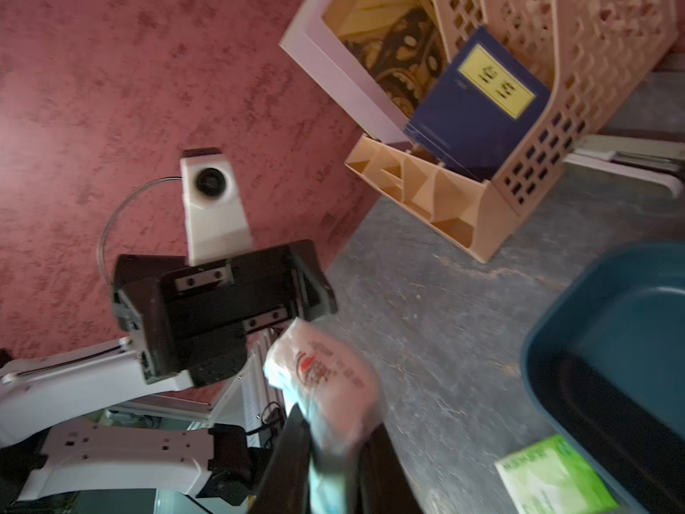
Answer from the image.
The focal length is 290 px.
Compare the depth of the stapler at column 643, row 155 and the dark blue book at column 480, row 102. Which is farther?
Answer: dark blue book
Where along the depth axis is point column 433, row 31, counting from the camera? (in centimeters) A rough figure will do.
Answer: 42
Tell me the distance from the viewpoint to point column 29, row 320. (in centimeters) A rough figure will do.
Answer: 53
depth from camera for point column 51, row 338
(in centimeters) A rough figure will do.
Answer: 56
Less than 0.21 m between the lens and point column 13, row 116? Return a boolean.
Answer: False
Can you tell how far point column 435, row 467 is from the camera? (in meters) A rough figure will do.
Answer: 0.35
